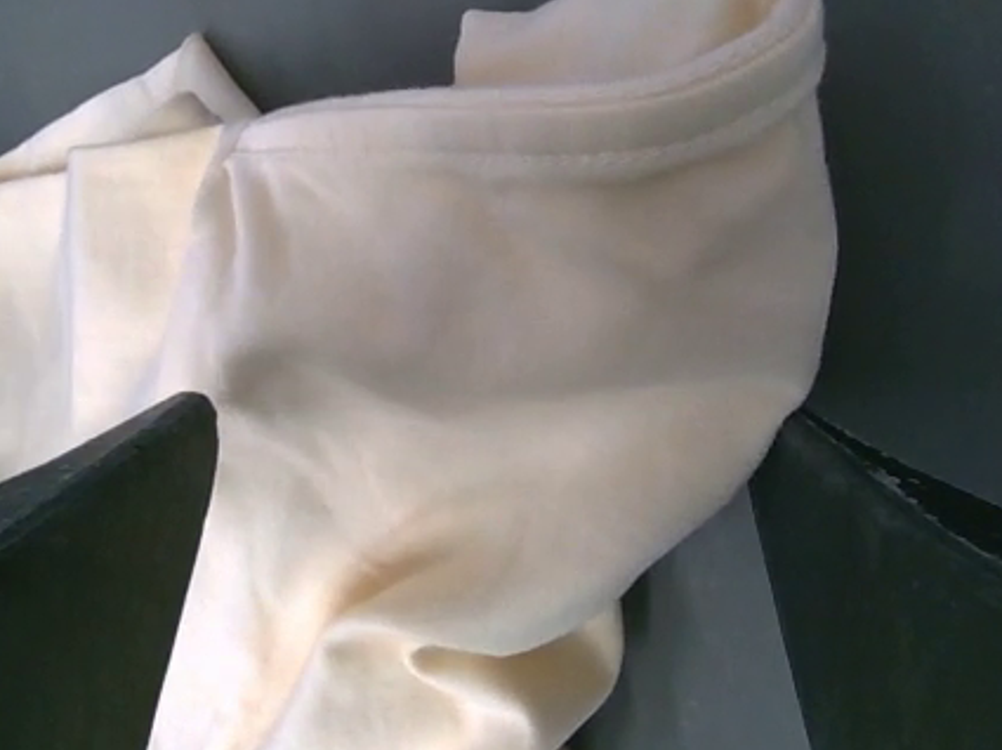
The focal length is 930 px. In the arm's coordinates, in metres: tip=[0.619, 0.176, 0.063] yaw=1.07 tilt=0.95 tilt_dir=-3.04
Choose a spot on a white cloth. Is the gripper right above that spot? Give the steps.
White cloth: at (498, 314)
Spot straight below the gripper: (478, 411)
Gap right in the picture ≈ 0.016 m
Gap up in the picture ≈ 0.020 m
Picture right, in the arm's axes = (cos(yaw), sin(yaw)) = (cos(1.07), sin(1.07)) = (0.480, 0.877)
Picture up, in the arm's axes = (-sin(yaw), cos(yaw)) = (-0.877, 0.480)
Move = gap right × picture right + gap up × picture up = 0.016 × (0.480, 0.877) + 0.020 × (-0.877, 0.480) = (-0.010, 0.024) m
Target = tip + move = (0.619, 0.176) + (-0.010, 0.024) = (0.609, 0.200) m
Distance to move = √((-0.010)² + 0.024²) = 0.026 m
Lined up (within 0.02 m)? 0.026 ≥ 0.02, so no
